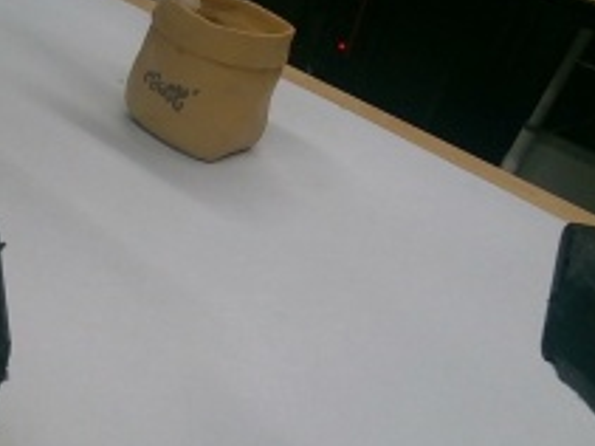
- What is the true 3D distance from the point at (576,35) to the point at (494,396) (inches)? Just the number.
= 59.3
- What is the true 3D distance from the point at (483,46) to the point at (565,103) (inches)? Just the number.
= 10.1
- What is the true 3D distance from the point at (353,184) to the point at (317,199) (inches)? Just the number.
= 1.5
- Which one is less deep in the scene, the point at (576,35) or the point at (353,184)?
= point at (353,184)
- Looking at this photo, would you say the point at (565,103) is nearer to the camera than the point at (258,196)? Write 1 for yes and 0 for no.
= 0
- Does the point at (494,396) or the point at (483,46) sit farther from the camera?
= point at (483,46)
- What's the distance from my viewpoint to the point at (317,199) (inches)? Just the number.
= 13.7
